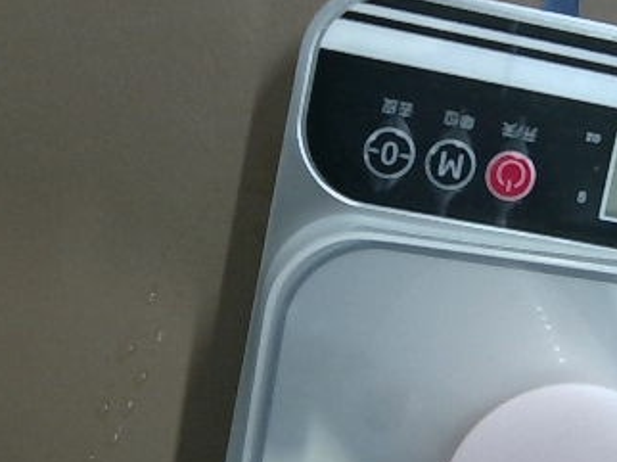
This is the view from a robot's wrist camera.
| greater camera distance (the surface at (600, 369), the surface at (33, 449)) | the surface at (33, 449) |
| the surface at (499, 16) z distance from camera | 20.2 cm |
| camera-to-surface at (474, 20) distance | 20.2 cm |
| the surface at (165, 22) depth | 21.7 cm |
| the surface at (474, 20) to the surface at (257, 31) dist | 5.3 cm |
